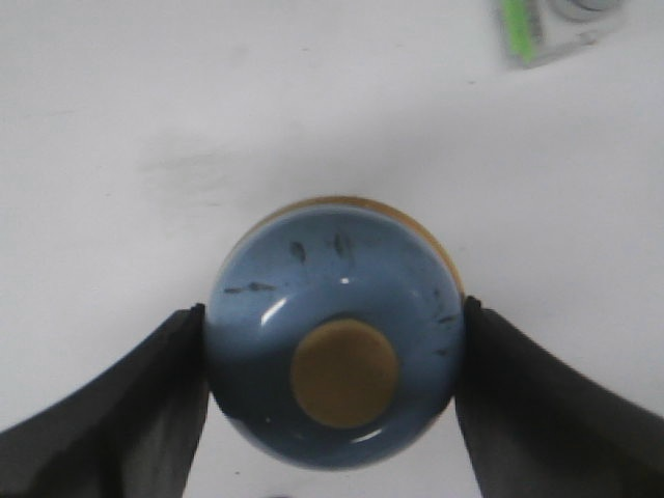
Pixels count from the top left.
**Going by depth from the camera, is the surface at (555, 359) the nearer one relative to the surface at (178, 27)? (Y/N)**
Y

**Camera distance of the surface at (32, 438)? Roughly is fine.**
67 millimetres

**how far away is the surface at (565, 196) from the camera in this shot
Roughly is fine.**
237 millimetres

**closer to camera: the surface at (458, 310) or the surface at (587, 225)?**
The surface at (458, 310)

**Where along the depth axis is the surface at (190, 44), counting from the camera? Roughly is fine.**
229 millimetres

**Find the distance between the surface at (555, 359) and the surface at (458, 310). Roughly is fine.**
22 millimetres

